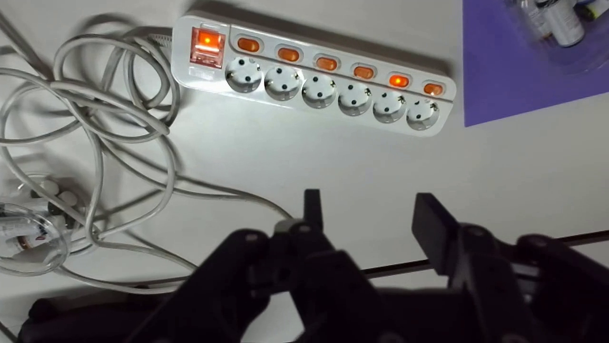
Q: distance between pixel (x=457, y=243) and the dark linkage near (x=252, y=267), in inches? 2.8
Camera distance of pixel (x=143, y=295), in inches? 23.4
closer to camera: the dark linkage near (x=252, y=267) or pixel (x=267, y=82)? dark linkage near (x=252, y=267)
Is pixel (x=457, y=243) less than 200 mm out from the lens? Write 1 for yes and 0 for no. 1
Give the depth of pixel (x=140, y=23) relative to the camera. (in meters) 0.375
